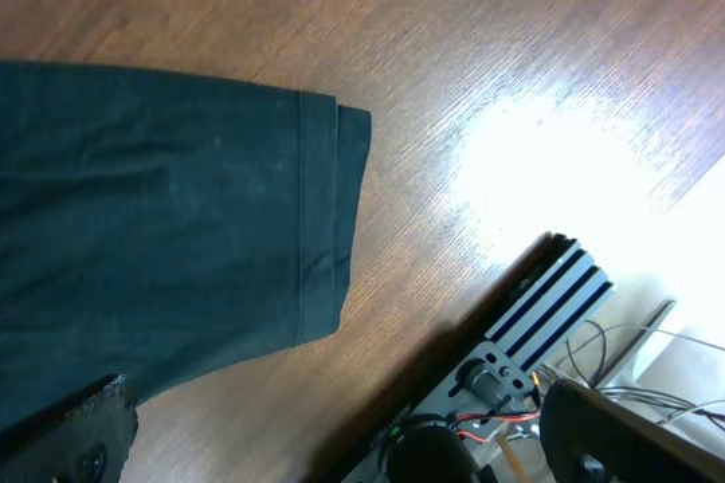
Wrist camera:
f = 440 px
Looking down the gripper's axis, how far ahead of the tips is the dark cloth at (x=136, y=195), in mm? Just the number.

194

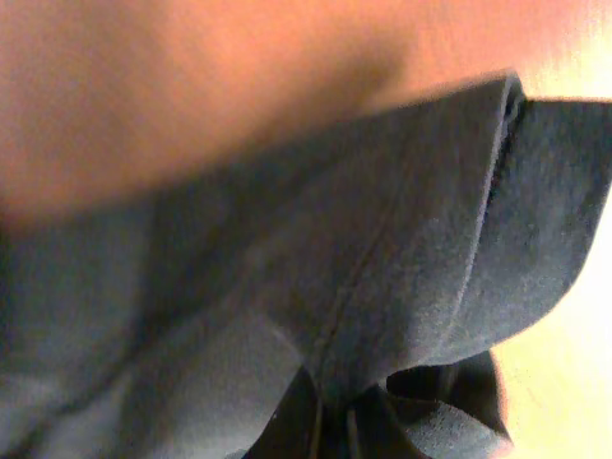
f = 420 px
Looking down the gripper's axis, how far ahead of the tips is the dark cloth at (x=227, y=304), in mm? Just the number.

112

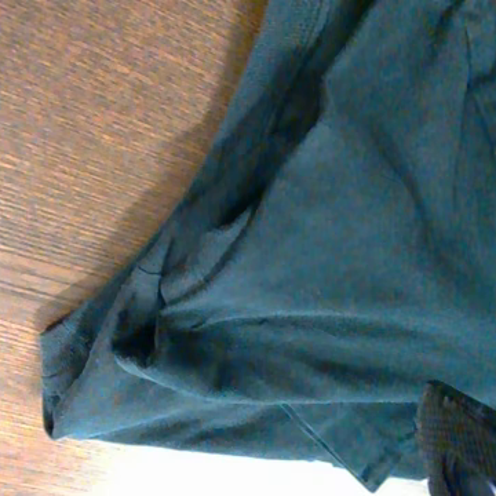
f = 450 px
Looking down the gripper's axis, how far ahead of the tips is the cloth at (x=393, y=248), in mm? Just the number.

103

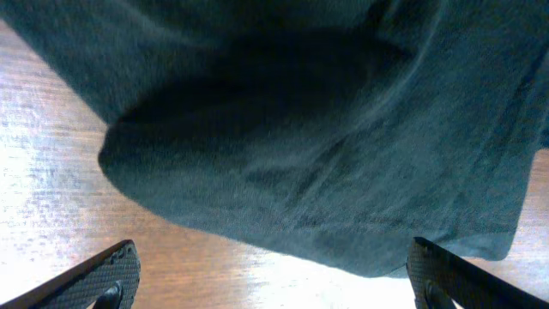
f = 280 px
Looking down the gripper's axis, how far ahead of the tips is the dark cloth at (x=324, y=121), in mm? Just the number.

20

